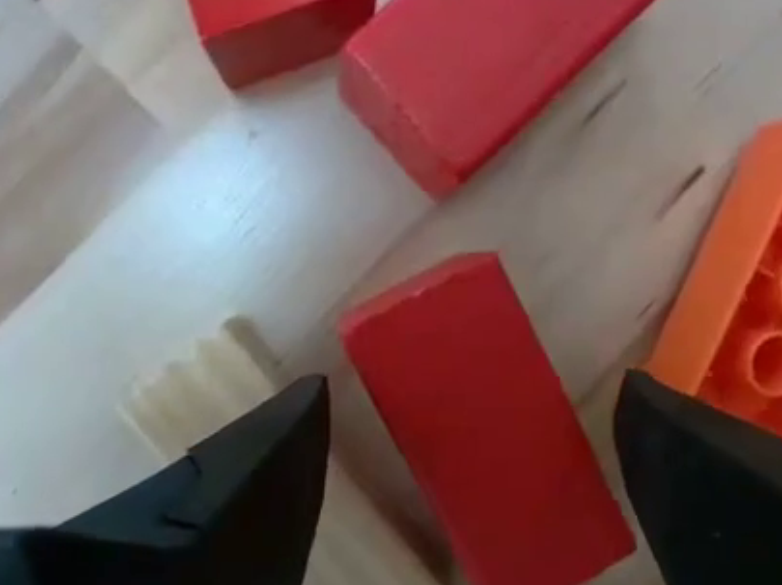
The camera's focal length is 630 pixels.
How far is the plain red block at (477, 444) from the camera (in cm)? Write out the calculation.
True size ≈ 2.9 cm
Edges: (413, 477), (568, 399)
Apparent size = √((568 - 413)² + (477 - 399)²) = 174 px
Depth = focal length · true size / apparent size = 630 · 2.9 / 174 = 10.5 cm
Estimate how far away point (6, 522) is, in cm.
12.3
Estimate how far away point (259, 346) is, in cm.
12.8
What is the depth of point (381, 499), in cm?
13.4
